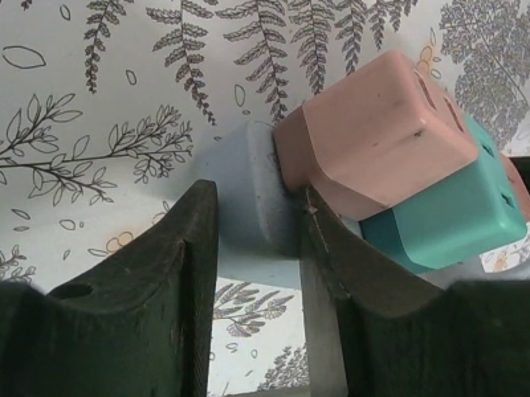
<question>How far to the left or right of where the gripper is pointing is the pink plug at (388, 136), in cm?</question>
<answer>right 3.4</answer>
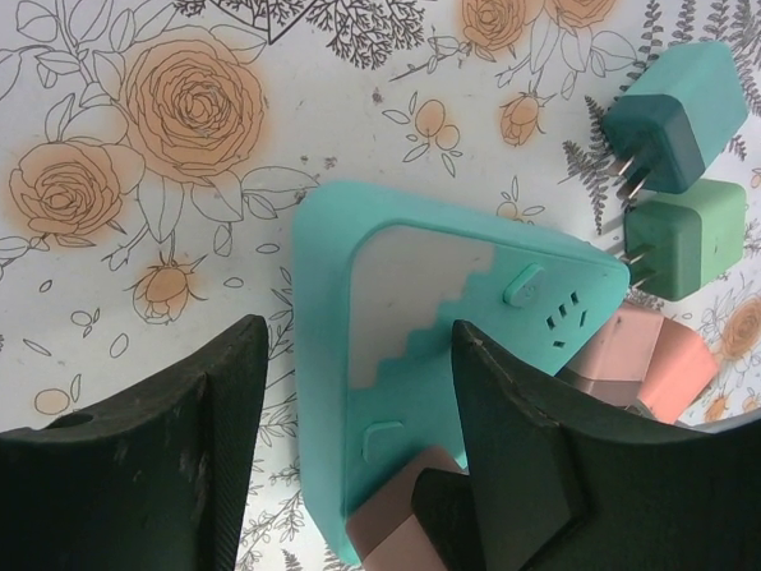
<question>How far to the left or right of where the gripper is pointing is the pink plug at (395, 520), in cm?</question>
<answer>right 1.2</answer>
